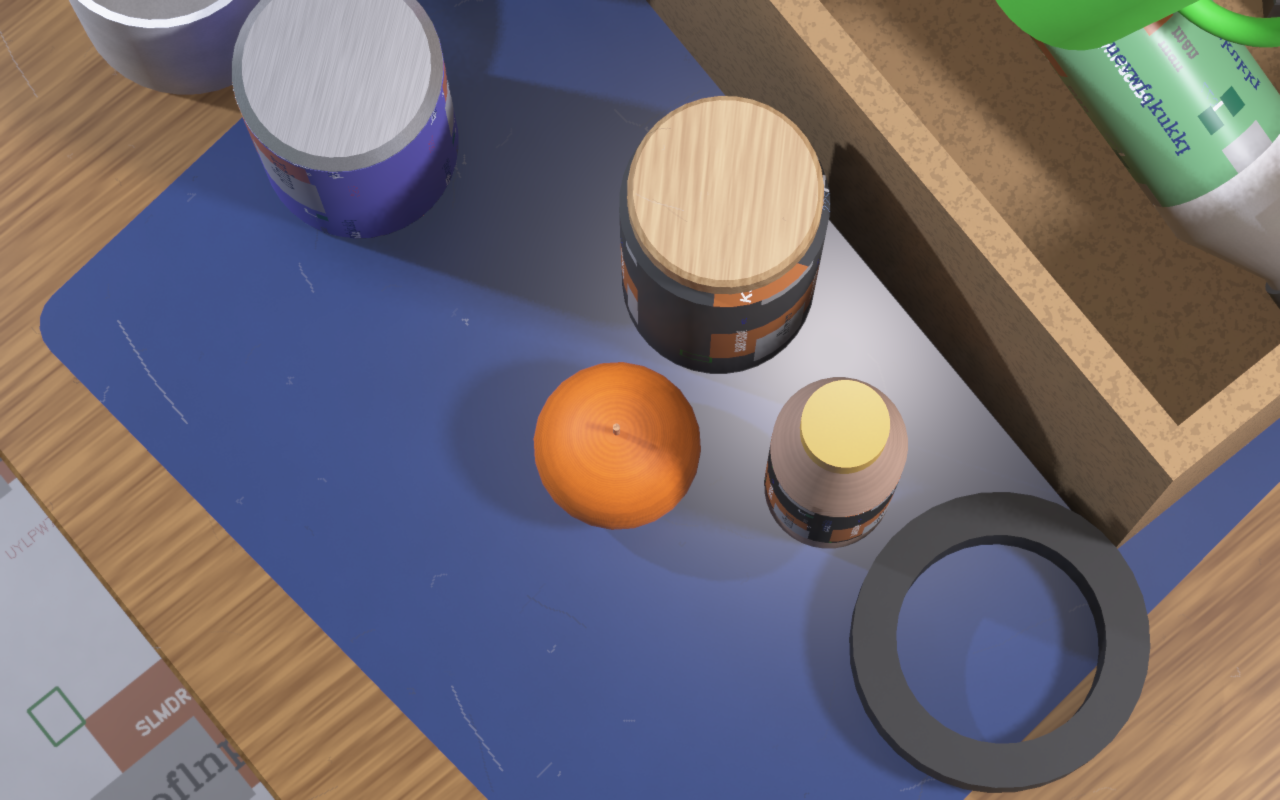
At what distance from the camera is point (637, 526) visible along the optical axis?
132.3cm

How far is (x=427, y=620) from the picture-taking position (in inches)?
52.89

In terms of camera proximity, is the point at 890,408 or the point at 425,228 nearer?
the point at 890,408

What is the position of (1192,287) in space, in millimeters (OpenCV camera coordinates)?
(207, -42, 1363)

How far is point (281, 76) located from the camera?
4.161 ft

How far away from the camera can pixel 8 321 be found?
1365 millimetres

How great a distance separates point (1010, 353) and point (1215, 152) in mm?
110

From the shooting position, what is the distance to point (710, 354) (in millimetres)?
1319

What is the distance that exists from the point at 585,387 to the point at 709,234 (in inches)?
4.32

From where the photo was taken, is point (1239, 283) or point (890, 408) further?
point (1239, 283)

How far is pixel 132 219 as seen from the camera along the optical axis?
137.2cm

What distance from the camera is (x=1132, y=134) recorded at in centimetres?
129.9

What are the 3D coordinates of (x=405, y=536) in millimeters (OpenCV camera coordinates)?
(-87, 51, 1349)

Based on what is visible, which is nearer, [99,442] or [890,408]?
[890,408]

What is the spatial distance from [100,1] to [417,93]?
17.9 centimetres

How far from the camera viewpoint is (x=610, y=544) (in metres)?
1.348

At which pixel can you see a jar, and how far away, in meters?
[722,234], 1.222 meters

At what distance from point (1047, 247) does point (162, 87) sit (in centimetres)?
33.9
